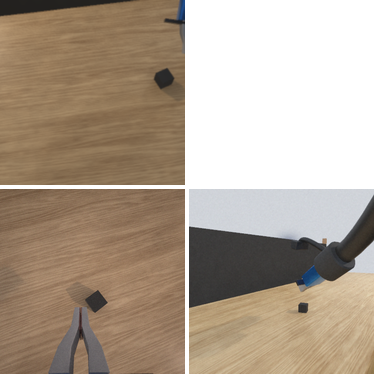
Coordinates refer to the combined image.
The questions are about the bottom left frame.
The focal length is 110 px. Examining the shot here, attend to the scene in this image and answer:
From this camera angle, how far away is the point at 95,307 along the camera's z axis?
164 mm

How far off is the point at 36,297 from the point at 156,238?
0.889ft

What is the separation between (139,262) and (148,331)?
12.9cm

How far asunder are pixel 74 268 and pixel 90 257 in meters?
0.038

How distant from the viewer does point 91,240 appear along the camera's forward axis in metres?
0.219

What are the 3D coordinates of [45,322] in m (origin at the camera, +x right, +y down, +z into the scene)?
(-0.082, 0.070, 0.174)

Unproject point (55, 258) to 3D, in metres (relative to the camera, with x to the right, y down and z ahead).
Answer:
(-0.074, -0.045, 0.202)

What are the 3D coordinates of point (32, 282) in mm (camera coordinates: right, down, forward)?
(-112, 2, 187)

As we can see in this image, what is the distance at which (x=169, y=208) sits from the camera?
0.851 ft

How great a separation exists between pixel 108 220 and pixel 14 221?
0.662ft

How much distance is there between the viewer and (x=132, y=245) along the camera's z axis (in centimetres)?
22.7

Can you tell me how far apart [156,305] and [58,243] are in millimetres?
223

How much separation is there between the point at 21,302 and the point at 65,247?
13.1cm

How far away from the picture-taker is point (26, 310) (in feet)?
0.574

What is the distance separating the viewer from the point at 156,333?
0.190m

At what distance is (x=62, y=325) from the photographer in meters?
0.176

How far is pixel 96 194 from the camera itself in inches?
9.82

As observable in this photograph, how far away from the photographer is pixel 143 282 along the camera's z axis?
21.0 cm
